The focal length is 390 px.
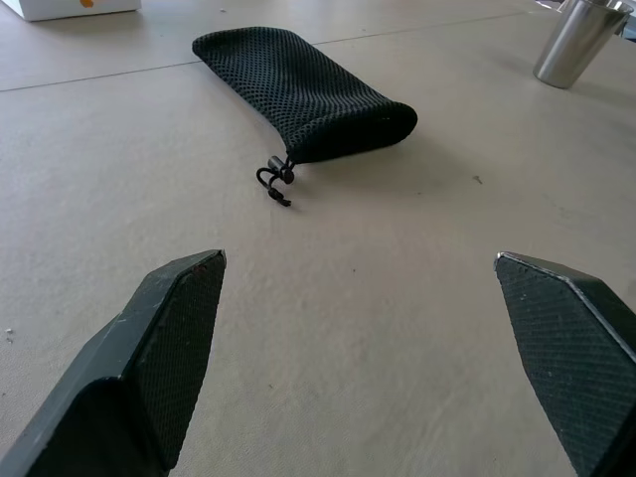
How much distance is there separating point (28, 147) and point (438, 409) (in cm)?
23.0

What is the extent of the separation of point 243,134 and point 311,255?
0.342 feet

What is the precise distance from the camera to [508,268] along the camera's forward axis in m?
0.10

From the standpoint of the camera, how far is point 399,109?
24.5 centimetres

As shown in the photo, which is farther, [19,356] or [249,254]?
[249,254]

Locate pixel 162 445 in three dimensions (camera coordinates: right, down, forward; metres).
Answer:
(-0.026, 0.034, 0.064)

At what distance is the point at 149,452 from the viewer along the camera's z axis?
0.06 meters

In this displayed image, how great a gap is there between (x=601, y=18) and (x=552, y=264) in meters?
0.40

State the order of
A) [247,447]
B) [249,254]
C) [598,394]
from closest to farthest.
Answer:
[598,394] → [247,447] → [249,254]

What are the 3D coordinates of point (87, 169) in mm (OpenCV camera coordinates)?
(-117, -36, 198)

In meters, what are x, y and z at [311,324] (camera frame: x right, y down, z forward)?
(-0.002, 0.033, 0.152)

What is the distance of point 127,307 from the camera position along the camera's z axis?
7.0 centimetres

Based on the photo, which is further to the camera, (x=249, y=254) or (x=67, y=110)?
(x=67, y=110)

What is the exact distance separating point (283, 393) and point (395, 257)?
0.268 feet

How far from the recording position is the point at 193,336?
0.08 meters

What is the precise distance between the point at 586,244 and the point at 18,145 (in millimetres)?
307

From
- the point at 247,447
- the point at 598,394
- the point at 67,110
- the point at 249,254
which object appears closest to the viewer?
the point at 598,394

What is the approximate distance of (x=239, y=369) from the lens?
13.5cm

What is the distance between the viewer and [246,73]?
28.0 centimetres

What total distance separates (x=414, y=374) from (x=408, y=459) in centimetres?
3.0

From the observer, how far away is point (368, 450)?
0.12 metres

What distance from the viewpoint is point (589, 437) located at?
6.5cm
